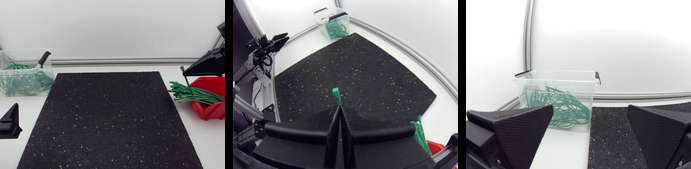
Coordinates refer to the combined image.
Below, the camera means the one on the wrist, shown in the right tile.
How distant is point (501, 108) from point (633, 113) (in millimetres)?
502

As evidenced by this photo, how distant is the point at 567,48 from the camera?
60.5 centimetres

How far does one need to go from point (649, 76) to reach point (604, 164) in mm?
550

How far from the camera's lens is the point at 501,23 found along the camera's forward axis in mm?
377

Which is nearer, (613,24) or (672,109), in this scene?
(672,109)

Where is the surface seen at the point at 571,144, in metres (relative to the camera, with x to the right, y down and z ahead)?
(-0.024, 0.171, 0.305)

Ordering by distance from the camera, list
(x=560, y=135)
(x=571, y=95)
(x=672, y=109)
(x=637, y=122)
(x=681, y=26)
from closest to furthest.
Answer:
(x=637, y=122) → (x=571, y=95) → (x=560, y=135) → (x=672, y=109) → (x=681, y=26)

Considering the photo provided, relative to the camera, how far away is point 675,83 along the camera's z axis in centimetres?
56.0

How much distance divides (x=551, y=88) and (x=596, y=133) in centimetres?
18.8

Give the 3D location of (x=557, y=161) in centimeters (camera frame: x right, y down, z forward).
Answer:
(-5.6, 18.8, 24.0)

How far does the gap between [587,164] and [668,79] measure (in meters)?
0.66

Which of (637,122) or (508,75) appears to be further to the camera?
(508,75)

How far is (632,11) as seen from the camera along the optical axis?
1.640 feet

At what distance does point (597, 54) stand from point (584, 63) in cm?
8.3

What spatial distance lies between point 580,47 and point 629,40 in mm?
261

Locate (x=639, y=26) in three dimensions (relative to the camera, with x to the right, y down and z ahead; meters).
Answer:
(0.327, -0.312, 0.518)

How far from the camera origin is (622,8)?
50.5cm

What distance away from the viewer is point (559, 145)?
29.9cm

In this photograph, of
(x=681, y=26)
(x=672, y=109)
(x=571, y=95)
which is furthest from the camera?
(x=681, y=26)

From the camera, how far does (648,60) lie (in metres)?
0.56

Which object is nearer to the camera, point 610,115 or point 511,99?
point 610,115

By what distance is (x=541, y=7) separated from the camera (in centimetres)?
56.2

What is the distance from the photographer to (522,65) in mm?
602
